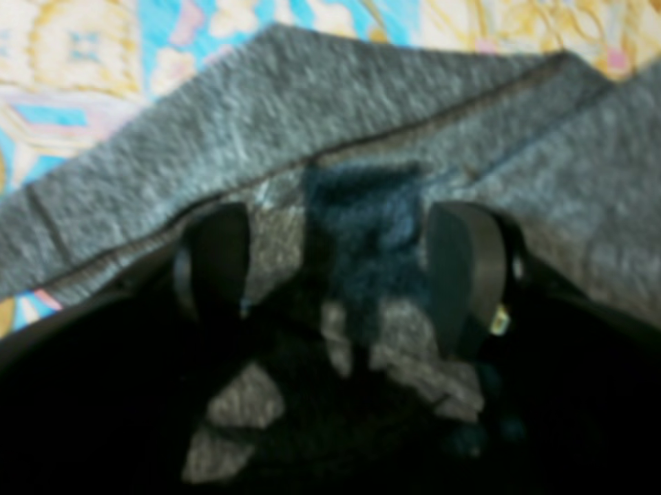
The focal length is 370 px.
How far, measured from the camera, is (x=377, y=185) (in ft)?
0.380

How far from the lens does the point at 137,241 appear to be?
11.8cm

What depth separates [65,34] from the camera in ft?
0.396

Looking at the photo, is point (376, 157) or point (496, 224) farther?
point (376, 157)

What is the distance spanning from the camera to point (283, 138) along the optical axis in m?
0.117

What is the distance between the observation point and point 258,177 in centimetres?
11.7

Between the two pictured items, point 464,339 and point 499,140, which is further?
point 499,140

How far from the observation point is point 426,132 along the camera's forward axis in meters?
0.116

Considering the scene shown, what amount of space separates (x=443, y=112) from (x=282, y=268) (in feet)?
0.229

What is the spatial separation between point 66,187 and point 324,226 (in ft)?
0.268

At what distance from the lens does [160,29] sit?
120 millimetres

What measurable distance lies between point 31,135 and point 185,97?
51 mm

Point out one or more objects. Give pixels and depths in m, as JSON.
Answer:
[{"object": "t-shirt", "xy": [288, 117], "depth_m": 0.117}, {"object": "table", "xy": [5, 75], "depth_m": 0.122}]

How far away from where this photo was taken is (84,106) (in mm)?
122

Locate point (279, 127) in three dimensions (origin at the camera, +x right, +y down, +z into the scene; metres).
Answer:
(-0.015, -0.037, 0.117)

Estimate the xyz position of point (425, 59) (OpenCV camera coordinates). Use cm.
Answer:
(3.0, -5.9, 11.6)

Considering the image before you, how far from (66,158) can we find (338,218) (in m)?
0.088
